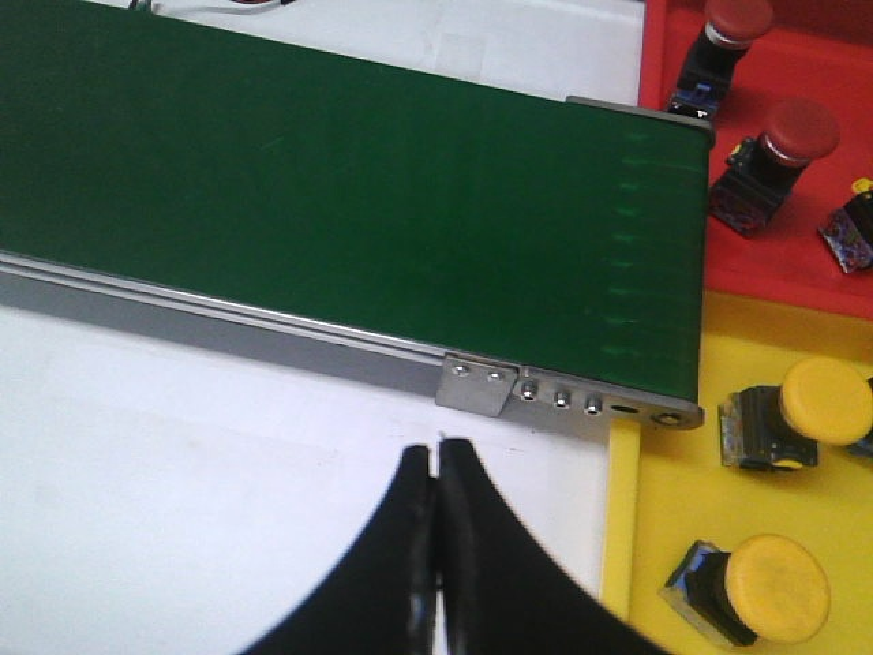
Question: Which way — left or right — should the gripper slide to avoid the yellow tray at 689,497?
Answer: left

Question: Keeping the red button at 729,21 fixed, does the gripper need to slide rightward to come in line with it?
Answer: yes

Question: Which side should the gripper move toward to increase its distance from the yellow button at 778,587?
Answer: left

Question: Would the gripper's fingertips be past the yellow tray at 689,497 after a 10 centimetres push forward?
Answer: no

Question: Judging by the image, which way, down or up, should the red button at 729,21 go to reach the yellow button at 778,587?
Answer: down

